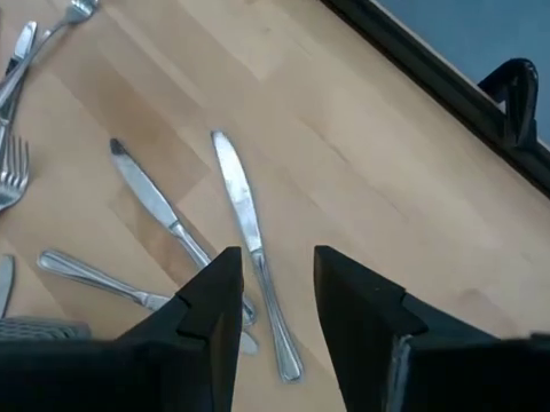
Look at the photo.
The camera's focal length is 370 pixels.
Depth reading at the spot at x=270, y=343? The camera is 12.7 inches from the spot at x=270, y=343.
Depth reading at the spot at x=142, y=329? The camera is 2.4 inches from the spot at x=142, y=329.
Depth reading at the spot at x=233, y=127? The camera is 13.9 inches from the spot at x=233, y=127.
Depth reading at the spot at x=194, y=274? The camera is 13.1 inches from the spot at x=194, y=274.
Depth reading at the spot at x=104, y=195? The camera is 13.5 inches from the spot at x=104, y=195.
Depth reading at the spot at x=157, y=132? The camera is 13.8 inches from the spot at x=157, y=132.
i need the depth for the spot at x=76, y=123 Maybe 13.9 inches.
